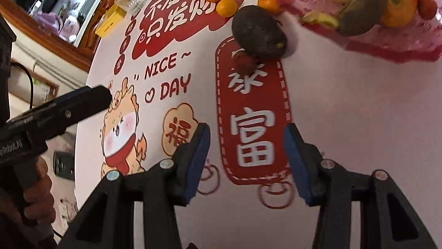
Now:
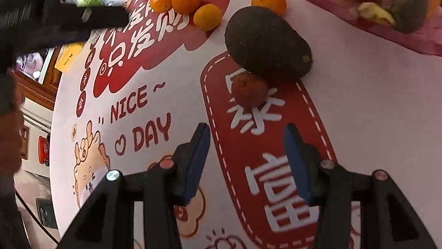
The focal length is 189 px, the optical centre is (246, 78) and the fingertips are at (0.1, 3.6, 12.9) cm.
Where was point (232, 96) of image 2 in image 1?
[233, 66]
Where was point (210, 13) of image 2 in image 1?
[228, 5]
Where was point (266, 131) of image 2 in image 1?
[250, 92]
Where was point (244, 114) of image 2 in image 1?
[238, 79]
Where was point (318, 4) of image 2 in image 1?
[289, 10]
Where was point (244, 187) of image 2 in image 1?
[228, 129]
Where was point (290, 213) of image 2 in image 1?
[254, 154]
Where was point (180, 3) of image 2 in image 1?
out of view
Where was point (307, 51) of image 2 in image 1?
[283, 39]
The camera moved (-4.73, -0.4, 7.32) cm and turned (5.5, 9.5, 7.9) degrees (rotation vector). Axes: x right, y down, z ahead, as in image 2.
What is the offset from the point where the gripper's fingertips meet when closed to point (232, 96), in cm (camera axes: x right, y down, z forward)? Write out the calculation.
Same point in image 1: (233, 66)
Lens distortion: small
Without the rotation = (233, 66) rotated by (-5.5, -9.5, -7.9) degrees = (201, 88)
Shift in x = 201 − 232 = -31 px
Pixels from centre = 201 − 246 = -45 px
Depth = (focal length × move right − pixels from centre × move ahead) / shift = (189 × (-4.73) − (-45) × 7.32) / (-31) = (-893.97 − (-329.4)) / (-31) = -564.57 / (-31) = 18.2 cm
Right of the camera = (x − centre x) × depth / focal length = (232 − 246) × 18.2 / 189 = -1.3 cm
Down from the camera = (y − centre y) × depth / focal length = (96 − 78) × 18.2 / 189 = 1.7 cm
Offset = (right, down, depth) − fingertips = (-1.3, 1.7, 18.2) − (0.1, 3.6, 12.9) = (-1.4, -1.9, 5.3) cm
Between the fingers? no
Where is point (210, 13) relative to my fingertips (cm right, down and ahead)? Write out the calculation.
Same point in image 1: (228, 5)
Lens distortion: small
Without the rotation = (228, 5) rotated by (-5.5, -9.5, -7.9) degrees = (188, 28)
Shift in x = 188 − 210 = -22 px
Pixels from centre = 188 − 246 = -58 px
Depth = (focal length × move right − pixels from centre × move ahead) / shift = (189 × (-4.73) − (-58) × 7.32) / (-22) = (-893.97 − (-424.56)) / (-22) = -469.41 / (-22) = 21.3 cm
Right of the camera ≈ -4.3 cm
Down from the camera ≈ -7.7 cm
Offset = (right, down, depth) − fingertips = (-4.3, -7.7, 21.3) − (0.1, 3.6, 12.9) = (-4.4, -11.3, 8.4) cm
Between the fingers? no
